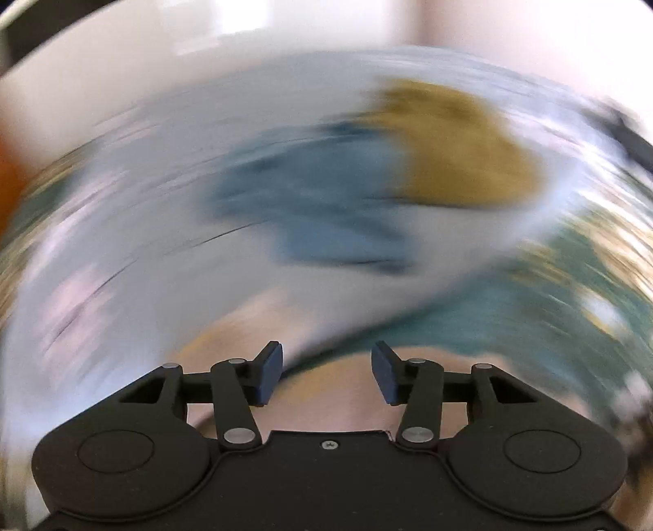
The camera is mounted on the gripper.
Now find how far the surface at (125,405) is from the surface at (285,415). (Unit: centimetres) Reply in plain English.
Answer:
approx 19.5cm
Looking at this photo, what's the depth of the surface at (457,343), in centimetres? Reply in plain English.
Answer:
That's 27.8cm.
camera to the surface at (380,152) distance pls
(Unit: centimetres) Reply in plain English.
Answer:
It's 34.9cm away.
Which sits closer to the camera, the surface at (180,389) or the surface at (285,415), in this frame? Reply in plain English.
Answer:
The surface at (180,389) is closer to the camera.
